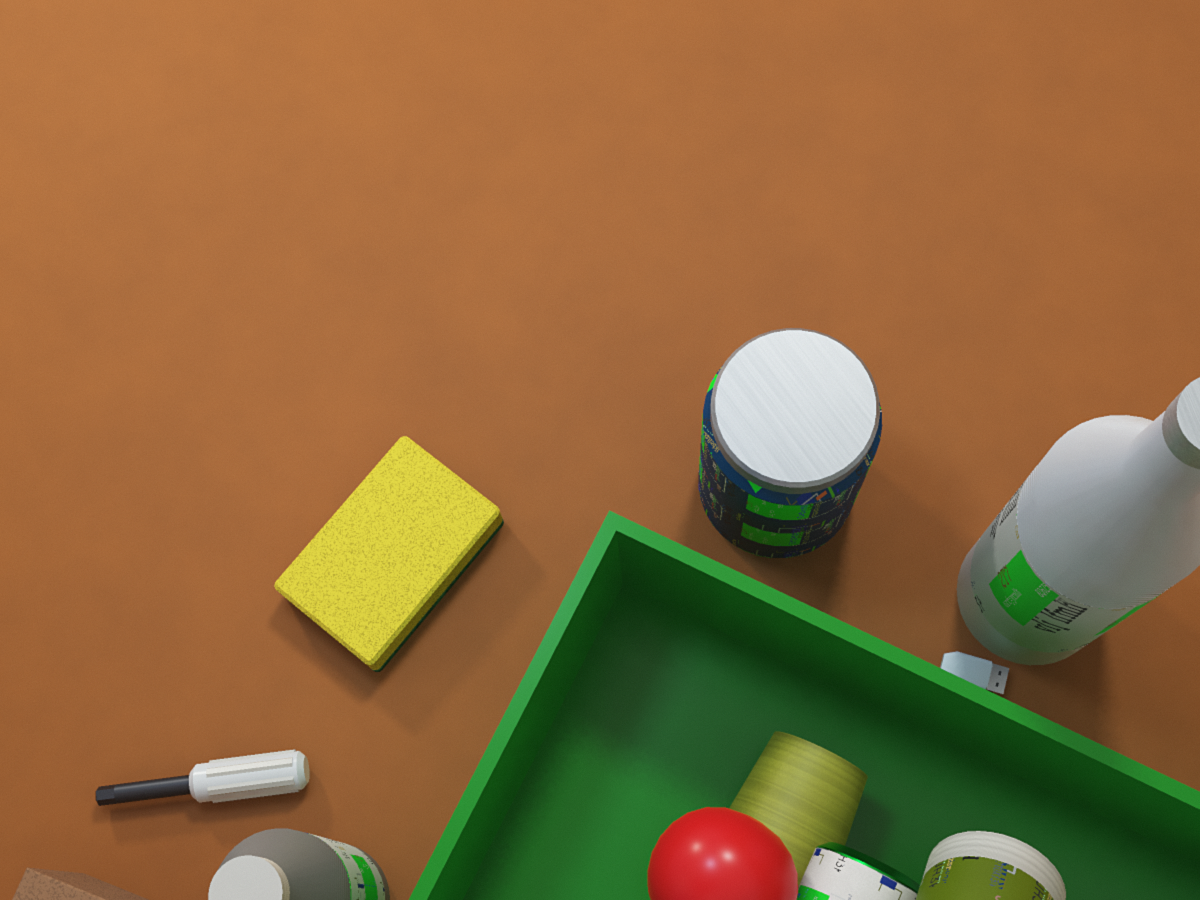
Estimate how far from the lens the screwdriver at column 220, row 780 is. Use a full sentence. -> In this image, the depth of the screwdriver at column 220, row 780 is roughly 31.5 inches.
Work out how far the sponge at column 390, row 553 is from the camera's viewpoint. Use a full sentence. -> From the viewpoint of this photo, the sponge at column 390, row 553 is 32.5 inches away.
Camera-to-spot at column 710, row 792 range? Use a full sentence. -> The camera is separated from the spot at column 710, row 792 by 31.7 inches.
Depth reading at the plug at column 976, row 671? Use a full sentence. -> The range from the camera to the plug at column 976, row 671 is 32.0 inches.
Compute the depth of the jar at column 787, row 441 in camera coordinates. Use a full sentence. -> The distance from the camera to the jar at column 787, row 441 is 28.4 inches.
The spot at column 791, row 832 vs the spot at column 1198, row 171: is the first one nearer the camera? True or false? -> true
